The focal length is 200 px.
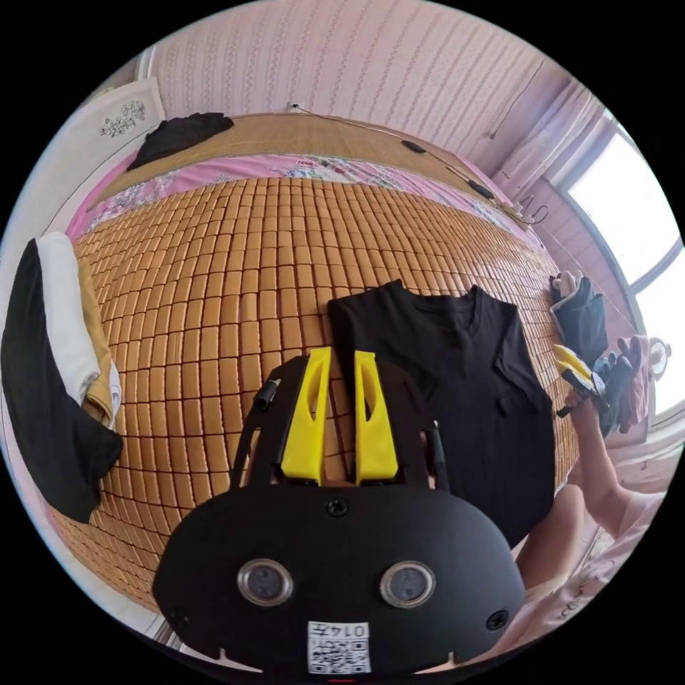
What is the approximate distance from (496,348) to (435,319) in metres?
0.161

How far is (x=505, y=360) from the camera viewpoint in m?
0.328

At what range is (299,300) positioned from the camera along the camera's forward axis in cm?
26.3

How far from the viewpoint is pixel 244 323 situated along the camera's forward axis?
23.3 centimetres

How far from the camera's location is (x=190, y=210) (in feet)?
0.919

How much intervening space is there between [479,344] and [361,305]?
232mm

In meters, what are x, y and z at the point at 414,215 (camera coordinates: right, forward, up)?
(0.174, 0.426, 0.337)

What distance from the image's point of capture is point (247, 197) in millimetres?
315

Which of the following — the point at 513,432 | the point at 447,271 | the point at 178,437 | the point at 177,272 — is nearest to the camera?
the point at 178,437

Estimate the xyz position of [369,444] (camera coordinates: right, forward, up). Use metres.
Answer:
(0.008, 0.068, -0.035)

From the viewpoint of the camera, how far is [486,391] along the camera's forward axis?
0.954 ft

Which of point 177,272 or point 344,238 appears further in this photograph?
point 344,238

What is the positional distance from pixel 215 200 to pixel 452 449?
0.623 meters

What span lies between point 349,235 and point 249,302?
0.219 metres

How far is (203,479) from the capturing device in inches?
6.37

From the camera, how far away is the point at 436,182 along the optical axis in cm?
58.4

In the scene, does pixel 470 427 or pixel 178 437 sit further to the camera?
pixel 470 427

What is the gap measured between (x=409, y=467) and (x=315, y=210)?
0.437 m

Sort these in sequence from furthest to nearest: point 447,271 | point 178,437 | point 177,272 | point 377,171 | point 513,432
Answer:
point 377,171 → point 447,271 → point 513,432 → point 177,272 → point 178,437

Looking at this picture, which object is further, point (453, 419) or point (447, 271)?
point (447, 271)

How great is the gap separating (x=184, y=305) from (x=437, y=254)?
0.473m

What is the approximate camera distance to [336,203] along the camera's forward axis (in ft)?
1.203

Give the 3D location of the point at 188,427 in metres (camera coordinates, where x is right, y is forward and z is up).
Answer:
(-0.182, 0.178, -0.092)
